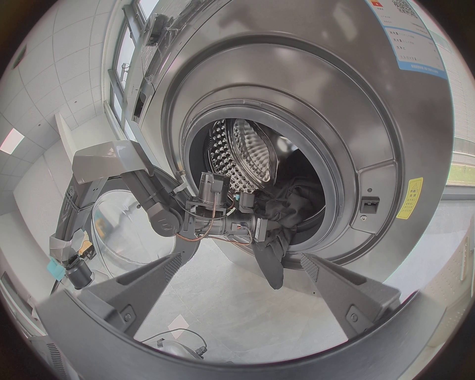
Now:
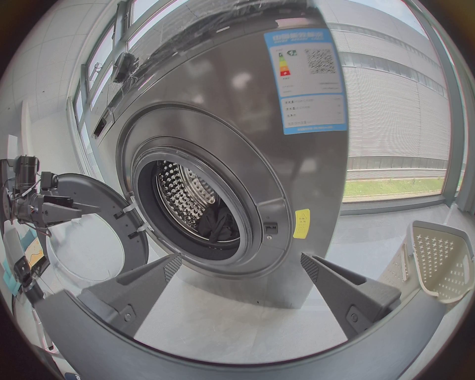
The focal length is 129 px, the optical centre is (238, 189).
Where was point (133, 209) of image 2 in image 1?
[185, 189]
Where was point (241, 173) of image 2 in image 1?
[344, 123]
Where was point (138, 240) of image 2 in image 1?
[191, 222]
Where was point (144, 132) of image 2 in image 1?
[195, 89]
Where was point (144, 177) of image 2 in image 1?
[195, 152]
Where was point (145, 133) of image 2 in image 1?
[195, 91]
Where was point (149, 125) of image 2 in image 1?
[201, 78]
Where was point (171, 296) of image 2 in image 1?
[220, 278]
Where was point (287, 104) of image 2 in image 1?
moved
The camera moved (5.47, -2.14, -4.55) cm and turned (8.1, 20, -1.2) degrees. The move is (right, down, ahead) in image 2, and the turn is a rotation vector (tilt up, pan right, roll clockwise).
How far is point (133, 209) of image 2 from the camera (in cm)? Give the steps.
In image 1: (185, 189)
Lens distortion: too large to triangulate
Depth by eye ≈ 31.8 cm
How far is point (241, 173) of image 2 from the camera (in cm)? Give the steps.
In image 1: (344, 123)
Lens distortion: too large to triangulate
Depth by eye ≈ 16.5 cm
